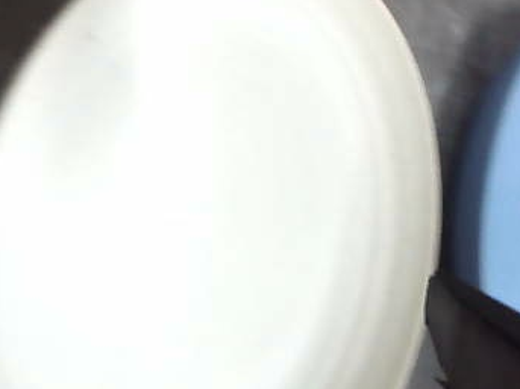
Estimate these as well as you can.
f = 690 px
How far do I shift left or right to line up with the white plate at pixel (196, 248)? Tell me briefly.
From here, 0.006 m right.

How much further along its pointing direction must the tool tip go to reach the level of the white plate? Answer in a sentence.
That'd be 0.096 m.

